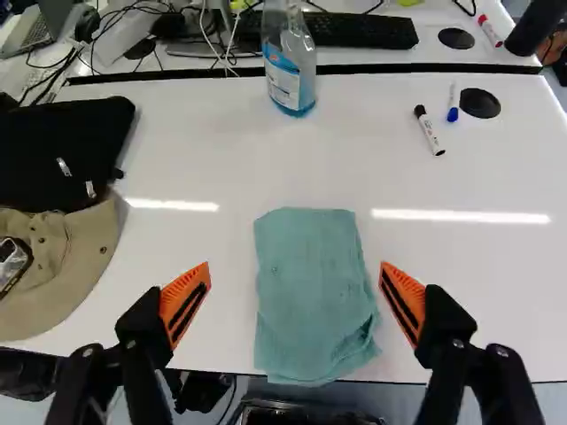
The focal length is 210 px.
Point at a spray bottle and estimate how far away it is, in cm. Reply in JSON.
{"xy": [291, 66], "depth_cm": 35.5}
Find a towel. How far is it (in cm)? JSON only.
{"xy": [312, 297], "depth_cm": 28.9}
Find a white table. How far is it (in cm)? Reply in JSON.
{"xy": [213, 150], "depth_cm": 42.6}
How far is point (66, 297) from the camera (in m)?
0.329
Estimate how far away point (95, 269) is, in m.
0.346
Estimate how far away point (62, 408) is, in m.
0.075
